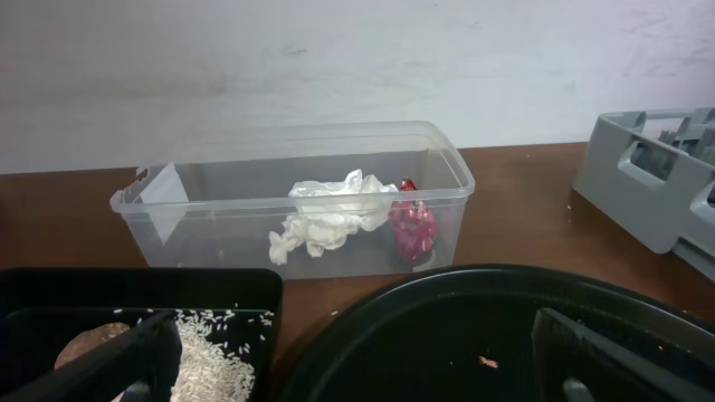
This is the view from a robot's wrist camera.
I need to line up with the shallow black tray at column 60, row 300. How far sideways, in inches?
10.6 inches left.
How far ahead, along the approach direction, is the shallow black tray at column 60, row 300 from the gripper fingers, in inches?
7.1 inches.
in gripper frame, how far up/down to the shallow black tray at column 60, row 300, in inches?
5.9 inches down.
